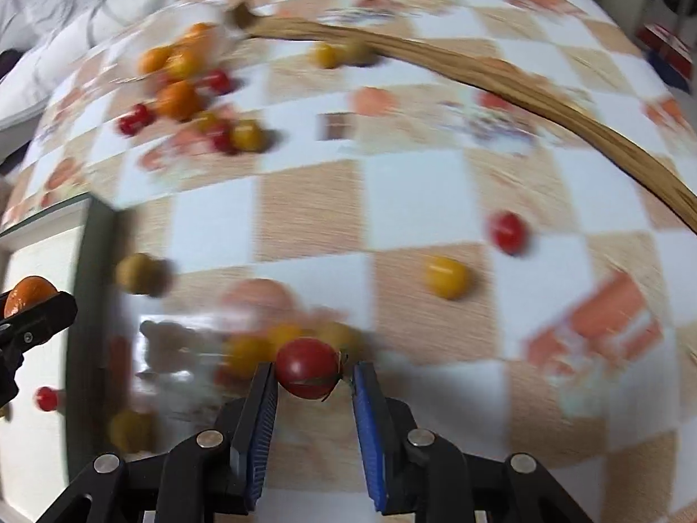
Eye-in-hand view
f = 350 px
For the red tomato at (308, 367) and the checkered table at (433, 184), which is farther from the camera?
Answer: The checkered table is more distant.
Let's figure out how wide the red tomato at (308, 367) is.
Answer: Maybe 2.2cm.
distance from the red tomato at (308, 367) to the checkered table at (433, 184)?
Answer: Roughly 13.4cm.
